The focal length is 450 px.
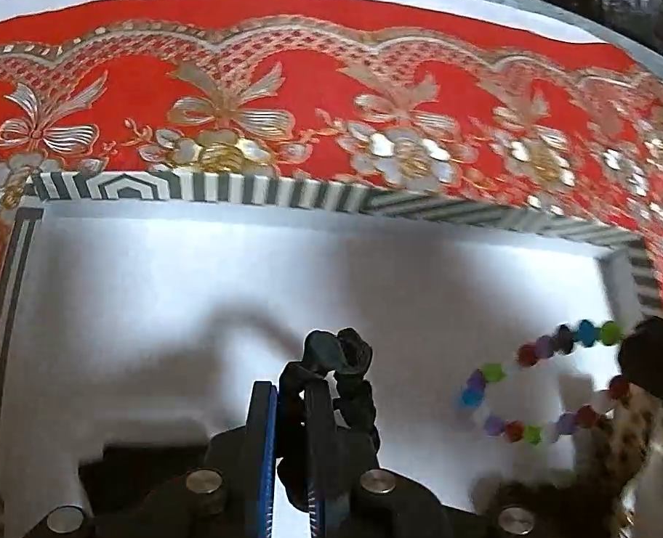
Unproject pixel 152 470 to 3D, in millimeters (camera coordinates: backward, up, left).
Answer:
(-134, -70, 61)

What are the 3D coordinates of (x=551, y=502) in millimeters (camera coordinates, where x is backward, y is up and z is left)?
(-163, -103, -101)

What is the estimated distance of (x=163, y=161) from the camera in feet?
0.702

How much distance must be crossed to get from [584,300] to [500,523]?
21.6cm

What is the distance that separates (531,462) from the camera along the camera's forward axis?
190 millimetres

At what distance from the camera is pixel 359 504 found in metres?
0.073

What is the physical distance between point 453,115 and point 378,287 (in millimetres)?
146

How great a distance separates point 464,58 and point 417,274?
20.7 cm

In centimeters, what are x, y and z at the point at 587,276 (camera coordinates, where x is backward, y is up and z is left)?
(-24.7, -0.4, -16.1)

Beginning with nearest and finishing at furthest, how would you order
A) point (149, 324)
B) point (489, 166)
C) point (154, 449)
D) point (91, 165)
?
point (154, 449) < point (149, 324) < point (91, 165) < point (489, 166)

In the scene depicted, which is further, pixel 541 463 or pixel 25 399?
pixel 541 463

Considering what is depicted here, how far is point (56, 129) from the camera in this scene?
0.207 meters

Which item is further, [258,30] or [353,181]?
[258,30]

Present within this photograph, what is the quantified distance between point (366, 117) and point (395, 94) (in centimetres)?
3.5

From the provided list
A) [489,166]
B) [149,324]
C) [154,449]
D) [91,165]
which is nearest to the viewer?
[154,449]

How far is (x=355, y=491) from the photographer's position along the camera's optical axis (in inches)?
2.99

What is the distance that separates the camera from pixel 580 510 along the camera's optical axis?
0.161 m

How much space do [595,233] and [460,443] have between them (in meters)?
0.143

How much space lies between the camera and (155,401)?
0.164 m

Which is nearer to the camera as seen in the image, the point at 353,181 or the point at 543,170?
the point at 353,181

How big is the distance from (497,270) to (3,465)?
24.8 centimetres

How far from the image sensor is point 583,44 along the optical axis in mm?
393

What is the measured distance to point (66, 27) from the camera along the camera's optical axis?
0.243 m
